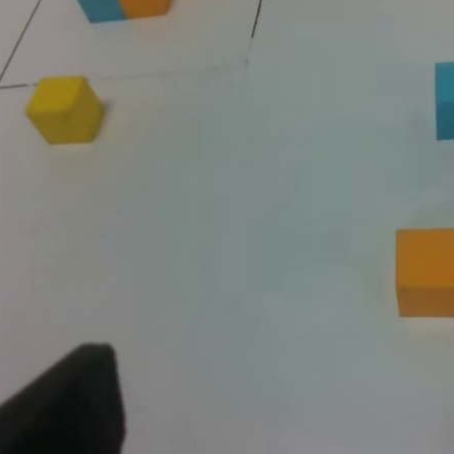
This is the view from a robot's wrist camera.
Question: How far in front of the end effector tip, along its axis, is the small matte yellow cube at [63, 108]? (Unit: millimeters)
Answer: 383

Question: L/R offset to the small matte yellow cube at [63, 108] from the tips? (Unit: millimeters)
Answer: left: 184

